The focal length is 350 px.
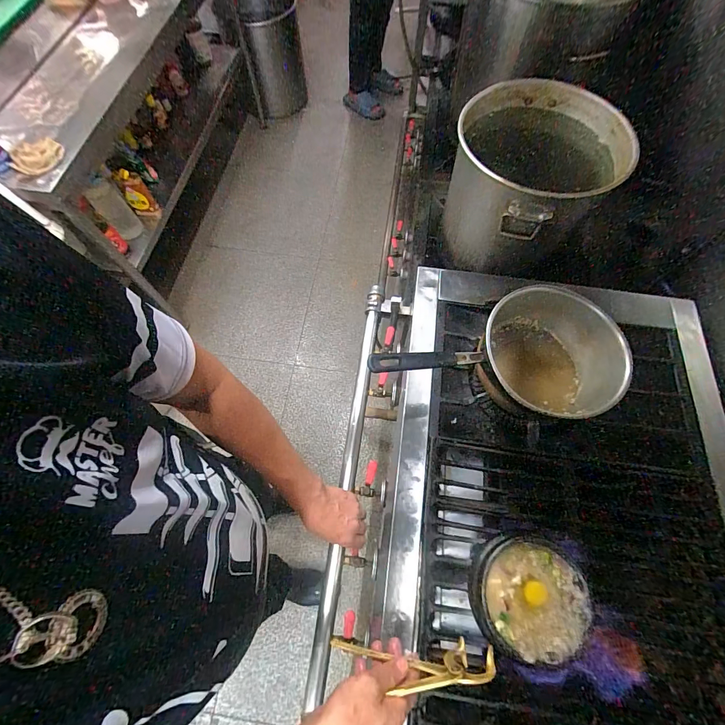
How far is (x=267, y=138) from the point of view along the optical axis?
6.686 ft

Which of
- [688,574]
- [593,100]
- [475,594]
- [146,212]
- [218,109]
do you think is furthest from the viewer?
[218,109]

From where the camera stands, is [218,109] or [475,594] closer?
[475,594]

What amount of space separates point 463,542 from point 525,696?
0.667 feet

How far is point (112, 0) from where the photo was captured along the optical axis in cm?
121.3

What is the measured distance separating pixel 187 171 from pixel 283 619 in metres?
1.882

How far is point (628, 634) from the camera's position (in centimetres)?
51.3

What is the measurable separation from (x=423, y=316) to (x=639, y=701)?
27.38 inches

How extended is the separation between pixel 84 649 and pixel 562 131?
147.9 cm

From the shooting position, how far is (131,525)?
0.243 metres

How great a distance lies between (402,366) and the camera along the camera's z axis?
1.785 feet

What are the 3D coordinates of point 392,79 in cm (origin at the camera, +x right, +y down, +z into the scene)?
(18.4, -171.3, 211.2)

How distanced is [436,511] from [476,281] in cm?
47.5

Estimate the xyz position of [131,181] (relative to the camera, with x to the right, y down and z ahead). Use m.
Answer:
(-0.801, -0.628, 1.210)

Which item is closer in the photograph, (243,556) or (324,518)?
(243,556)

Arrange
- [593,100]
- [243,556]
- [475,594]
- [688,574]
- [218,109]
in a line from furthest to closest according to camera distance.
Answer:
[218,109] > [593,100] > [688,574] > [475,594] > [243,556]

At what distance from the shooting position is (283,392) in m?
1.458

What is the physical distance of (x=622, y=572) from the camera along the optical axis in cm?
55.1

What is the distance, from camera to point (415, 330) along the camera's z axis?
2.659 ft

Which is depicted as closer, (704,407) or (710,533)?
(710,533)

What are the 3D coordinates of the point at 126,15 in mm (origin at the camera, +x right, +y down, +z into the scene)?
(-847, -1243, 1249)

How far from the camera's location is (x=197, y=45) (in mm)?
1654

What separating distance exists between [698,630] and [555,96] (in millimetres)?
1260
